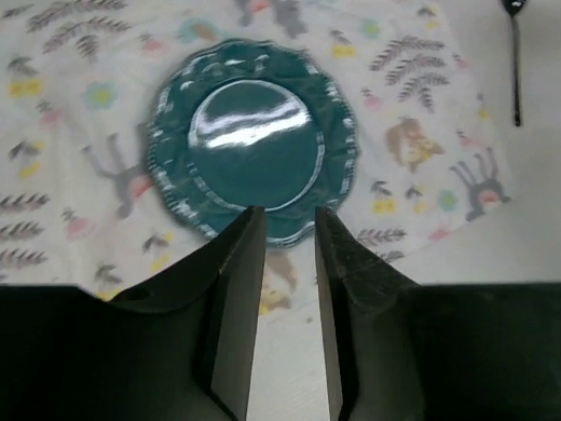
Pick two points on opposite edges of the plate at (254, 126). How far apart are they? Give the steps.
Actual size ≈ 20.0 cm
Edge pixels: (150, 127), (356, 156)
Apparent size = √((356 − 150)² + (156 − 127)²) = 208 px
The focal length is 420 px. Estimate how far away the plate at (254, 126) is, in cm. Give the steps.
Depth = focal length × actual size / apparent size = 420 × 20.0 / 208 = 40.4 cm
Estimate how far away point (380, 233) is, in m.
0.443
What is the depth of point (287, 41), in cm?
44.9
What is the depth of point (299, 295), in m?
0.405
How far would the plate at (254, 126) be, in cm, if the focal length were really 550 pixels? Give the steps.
Depth = focal length × actual size / apparent size = 550 × 20.0 / 208 = 52.9 cm
